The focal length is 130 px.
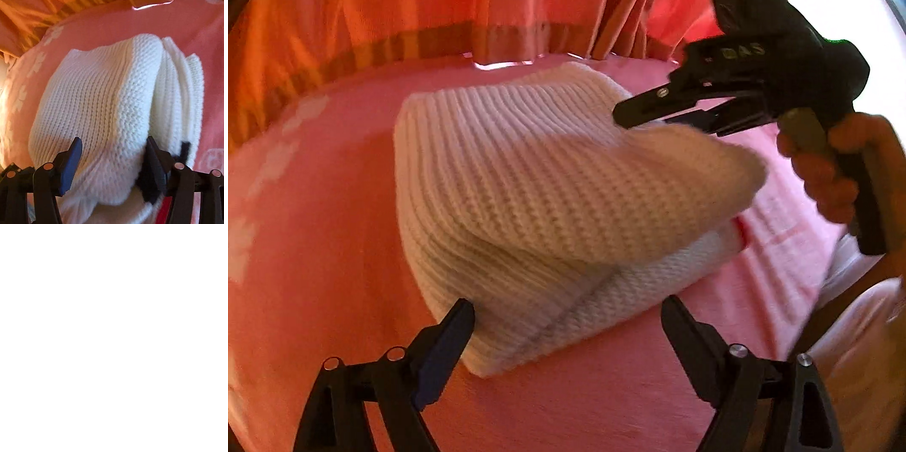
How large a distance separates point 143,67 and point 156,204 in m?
0.126

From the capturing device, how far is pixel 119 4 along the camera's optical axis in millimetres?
296

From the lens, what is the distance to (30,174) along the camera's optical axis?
6.7cm

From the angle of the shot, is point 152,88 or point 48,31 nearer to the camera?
point 152,88

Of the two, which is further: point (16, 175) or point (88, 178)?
point (88, 178)

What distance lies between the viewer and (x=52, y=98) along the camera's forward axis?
15.4 cm

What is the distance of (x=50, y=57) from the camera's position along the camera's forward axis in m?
0.356

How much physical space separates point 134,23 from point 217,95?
0.214 meters

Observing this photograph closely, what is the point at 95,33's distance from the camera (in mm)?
286

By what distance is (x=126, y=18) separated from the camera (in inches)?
9.97

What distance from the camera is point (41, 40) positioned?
0.471 metres

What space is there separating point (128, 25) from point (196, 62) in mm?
176

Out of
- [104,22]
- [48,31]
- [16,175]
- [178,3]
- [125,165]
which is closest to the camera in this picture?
[16,175]

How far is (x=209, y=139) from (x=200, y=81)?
65 millimetres

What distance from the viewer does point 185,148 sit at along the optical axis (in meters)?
0.106

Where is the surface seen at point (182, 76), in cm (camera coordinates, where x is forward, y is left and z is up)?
(12.1, -7.3, 3.5)

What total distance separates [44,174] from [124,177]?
0.198ft

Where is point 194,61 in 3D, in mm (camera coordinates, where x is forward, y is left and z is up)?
(129, -98, 59)

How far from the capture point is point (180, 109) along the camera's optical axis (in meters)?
0.111

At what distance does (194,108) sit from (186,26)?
0.160m

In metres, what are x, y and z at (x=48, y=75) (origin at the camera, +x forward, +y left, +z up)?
(0.313, 0.166, 0.095)

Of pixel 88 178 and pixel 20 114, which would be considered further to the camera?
pixel 20 114

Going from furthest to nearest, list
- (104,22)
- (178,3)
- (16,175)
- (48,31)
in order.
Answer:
(48,31) → (104,22) → (178,3) → (16,175)
